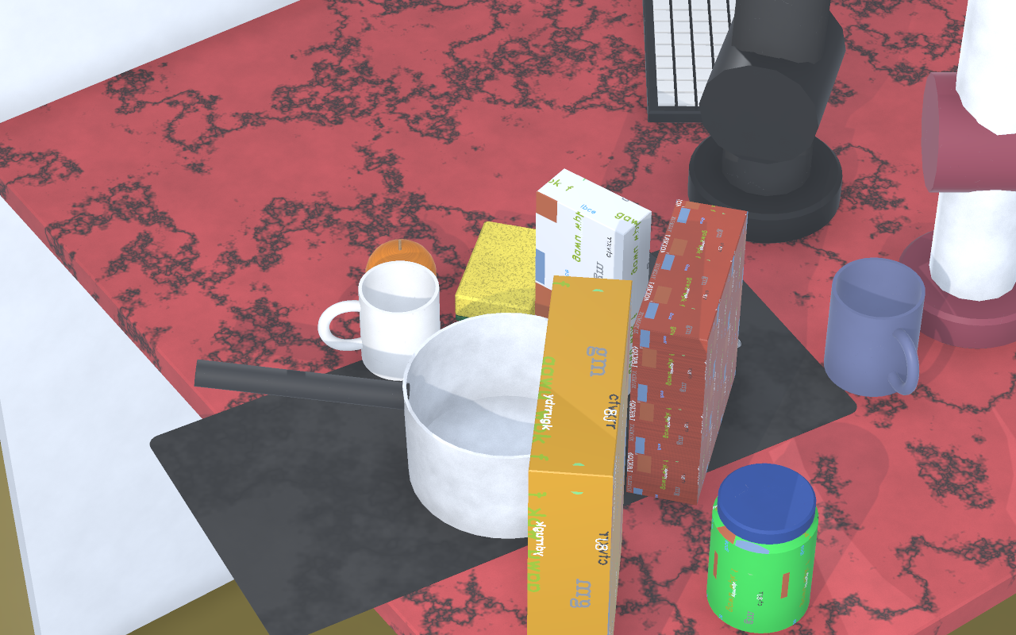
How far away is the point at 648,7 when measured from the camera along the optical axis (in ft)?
8.965

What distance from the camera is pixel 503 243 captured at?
2.445 m

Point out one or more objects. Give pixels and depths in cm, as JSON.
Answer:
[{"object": "jar", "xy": [762, 548], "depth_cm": 208.0}, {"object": "mug", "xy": [875, 328], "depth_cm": 229.0}]

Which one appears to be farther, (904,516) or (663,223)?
(663,223)

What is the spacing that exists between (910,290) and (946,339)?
72 millimetres

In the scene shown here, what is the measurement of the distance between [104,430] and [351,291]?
606 mm

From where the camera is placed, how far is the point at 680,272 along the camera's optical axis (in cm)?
218.2

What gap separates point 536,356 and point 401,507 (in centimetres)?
17.5

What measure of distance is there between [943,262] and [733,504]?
1.311ft

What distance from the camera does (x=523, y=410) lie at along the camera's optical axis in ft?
7.631

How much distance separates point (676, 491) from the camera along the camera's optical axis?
88.38 inches

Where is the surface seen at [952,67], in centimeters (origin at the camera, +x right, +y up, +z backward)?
(43.5, 24.5, -268.4)

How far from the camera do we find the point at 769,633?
2.150 meters

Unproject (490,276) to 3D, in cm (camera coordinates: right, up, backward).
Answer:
(-1.5, 3.6, -241.2)

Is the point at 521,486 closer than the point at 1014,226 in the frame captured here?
Yes

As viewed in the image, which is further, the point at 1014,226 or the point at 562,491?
the point at 1014,226

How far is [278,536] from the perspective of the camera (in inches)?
87.58

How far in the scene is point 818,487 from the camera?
2.266 metres
